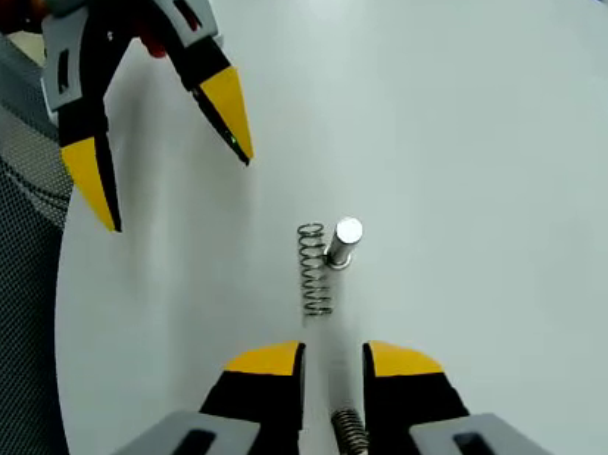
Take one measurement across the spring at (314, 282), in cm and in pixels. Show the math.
Actual size: about 5.5 cm
Edges: (308, 225), (318, 315)
Size in pixels = sqrt((318 - 308)^2 + (315 - 225)^2) = 91 px
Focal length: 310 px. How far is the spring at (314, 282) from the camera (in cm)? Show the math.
Distance = focal length * actual size / size in pixels = 310 * 5.5 / 91 = 18.7 cm
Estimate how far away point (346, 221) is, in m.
0.132
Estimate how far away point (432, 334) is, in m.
0.170
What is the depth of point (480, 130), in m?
0.232
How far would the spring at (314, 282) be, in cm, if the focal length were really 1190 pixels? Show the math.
Distance = focal length * actual size / size in pixels = 1190 * 5.5 / 91 = 71.9 cm
